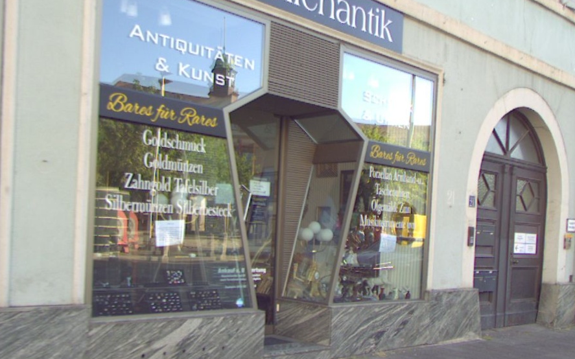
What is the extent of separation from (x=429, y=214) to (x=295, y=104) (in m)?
2.32

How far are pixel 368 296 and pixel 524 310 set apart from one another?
13.4 ft

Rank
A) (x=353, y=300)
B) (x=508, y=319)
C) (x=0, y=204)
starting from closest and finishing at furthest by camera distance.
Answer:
(x=0, y=204), (x=353, y=300), (x=508, y=319)

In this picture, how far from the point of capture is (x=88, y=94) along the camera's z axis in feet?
16.0

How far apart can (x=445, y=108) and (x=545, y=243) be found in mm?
3861

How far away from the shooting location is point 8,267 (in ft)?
14.7

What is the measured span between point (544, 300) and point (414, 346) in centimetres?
413

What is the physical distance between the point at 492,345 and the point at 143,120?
5380 mm

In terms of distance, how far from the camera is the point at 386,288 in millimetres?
8512

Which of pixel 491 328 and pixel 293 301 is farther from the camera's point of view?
pixel 491 328

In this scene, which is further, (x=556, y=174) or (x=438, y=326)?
(x=556, y=174)

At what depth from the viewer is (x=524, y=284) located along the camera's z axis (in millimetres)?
10417

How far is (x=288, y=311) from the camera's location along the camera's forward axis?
723 cm

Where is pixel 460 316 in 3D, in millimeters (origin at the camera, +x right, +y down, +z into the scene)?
(2251, 1727, 8388)

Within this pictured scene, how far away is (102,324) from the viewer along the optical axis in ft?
16.0

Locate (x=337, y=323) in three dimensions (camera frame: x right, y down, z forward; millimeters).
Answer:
(533, 1477, 6772)

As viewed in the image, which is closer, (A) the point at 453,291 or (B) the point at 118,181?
(A) the point at 453,291

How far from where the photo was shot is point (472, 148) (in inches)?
346

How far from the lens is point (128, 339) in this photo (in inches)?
197

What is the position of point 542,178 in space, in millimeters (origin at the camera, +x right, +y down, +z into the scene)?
(4172, 8, 10858)

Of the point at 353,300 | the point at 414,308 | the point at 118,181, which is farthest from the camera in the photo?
the point at 118,181

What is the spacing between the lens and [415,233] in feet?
27.0

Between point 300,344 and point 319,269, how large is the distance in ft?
3.32
